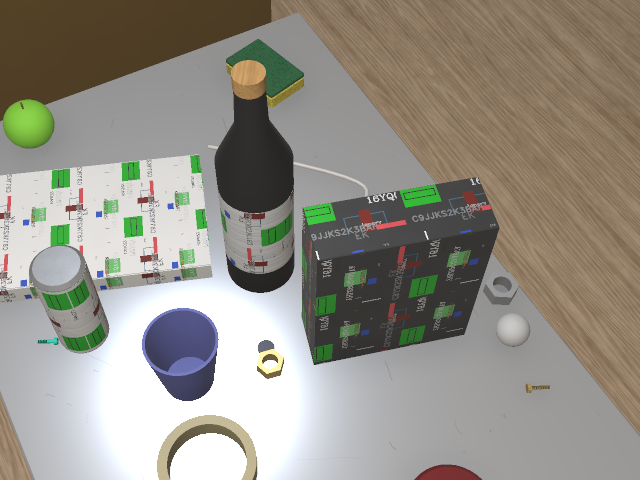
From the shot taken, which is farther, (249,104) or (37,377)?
(37,377)

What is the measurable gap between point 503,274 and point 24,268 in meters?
0.526

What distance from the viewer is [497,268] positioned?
99.3 centimetres

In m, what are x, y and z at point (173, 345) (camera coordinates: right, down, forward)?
(-0.150, 0.108, 0.895)

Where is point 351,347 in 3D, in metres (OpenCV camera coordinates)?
(0.033, 0.112, 0.905)

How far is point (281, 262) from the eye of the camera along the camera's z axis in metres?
0.934

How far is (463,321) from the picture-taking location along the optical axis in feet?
3.004

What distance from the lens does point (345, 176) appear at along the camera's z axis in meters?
1.058

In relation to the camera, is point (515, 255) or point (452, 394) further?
point (515, 255)

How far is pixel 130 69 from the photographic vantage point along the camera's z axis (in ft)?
4.265

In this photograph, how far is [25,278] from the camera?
94.3 centimetres

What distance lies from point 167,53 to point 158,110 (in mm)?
227

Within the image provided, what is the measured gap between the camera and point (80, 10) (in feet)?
3.857

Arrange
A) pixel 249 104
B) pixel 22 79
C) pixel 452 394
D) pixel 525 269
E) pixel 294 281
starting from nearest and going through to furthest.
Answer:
pixel 249 104
pixel 452 394
pixel 294 281
pixel 22 79
pixel 525 269

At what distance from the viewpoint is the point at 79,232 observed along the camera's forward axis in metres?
0.978

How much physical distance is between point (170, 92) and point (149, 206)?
0.206 metres

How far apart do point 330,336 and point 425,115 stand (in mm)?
1211
